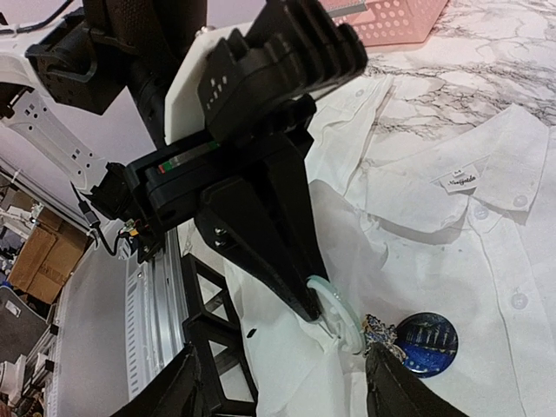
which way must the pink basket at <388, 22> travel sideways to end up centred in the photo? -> Left
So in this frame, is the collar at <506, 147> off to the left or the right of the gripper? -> Right
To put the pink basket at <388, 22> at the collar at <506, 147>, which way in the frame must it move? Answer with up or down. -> Down
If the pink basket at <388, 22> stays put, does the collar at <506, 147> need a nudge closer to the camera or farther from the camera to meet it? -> Farther
